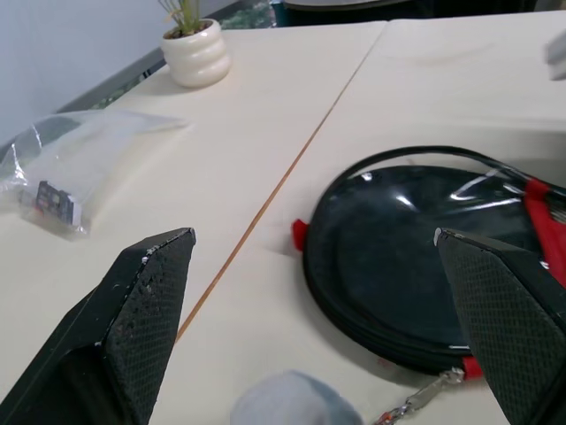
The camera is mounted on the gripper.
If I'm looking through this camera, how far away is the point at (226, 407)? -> Approximately 19.6 centimetres
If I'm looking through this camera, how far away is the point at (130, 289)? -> Approximately 6.5 centimetres
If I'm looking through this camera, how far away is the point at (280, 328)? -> Approximately 22.5 centimetres
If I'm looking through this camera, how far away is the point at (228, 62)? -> Approximately 56.3 centimetres
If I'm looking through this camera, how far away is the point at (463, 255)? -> Approximately 8.4 centimetres
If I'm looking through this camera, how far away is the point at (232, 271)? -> Approximately 26.8 centimetres
